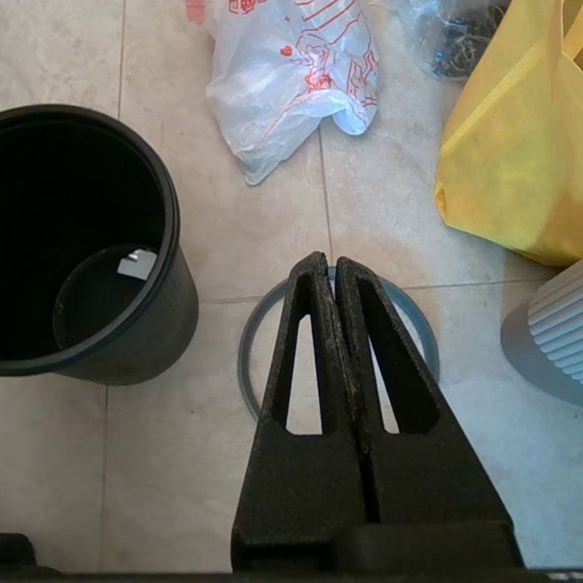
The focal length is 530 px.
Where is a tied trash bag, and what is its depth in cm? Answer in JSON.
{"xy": [297, 72], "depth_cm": 70.9}
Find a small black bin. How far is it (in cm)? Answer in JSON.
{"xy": [30, 242], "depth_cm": 66.1}
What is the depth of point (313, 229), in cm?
73.6
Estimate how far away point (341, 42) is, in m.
0.68
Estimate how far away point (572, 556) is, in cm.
61.6
